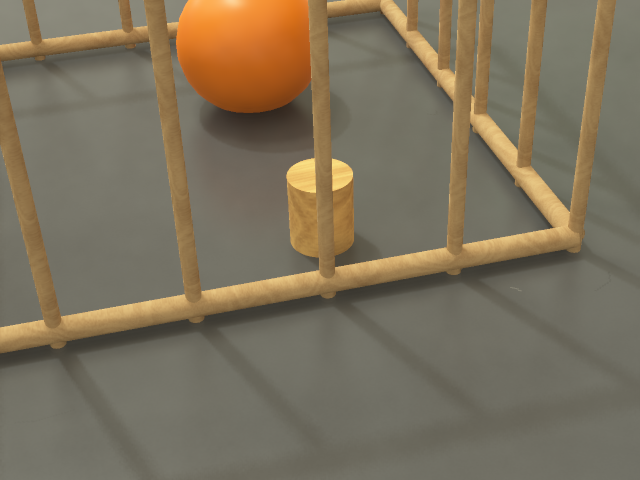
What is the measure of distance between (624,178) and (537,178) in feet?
0.151

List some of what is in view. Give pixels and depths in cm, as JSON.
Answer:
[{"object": "cylinder", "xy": [307, 207], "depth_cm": 39.6}]

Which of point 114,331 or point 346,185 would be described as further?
point 346,185

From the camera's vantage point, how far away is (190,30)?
0.478 meters

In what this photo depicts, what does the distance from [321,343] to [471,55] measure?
0.377ft

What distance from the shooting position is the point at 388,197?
44.4cm

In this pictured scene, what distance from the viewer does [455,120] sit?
358mm

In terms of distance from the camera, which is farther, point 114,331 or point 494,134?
point 494,134

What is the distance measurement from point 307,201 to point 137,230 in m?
0.081

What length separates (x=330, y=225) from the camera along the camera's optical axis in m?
0.368

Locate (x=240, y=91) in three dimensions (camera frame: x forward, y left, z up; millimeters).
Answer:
(479, 38, 71)

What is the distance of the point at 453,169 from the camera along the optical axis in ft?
1.213

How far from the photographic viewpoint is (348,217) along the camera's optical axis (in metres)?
0.405

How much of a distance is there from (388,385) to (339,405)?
0.019 m

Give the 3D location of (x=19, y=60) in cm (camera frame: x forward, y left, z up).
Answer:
(57.3, 17.1, 10.2)

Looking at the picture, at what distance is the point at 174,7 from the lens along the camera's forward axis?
62.9 cm

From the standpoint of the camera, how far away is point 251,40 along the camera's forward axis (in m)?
0.467

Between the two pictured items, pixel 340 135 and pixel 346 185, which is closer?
pixel 346 185
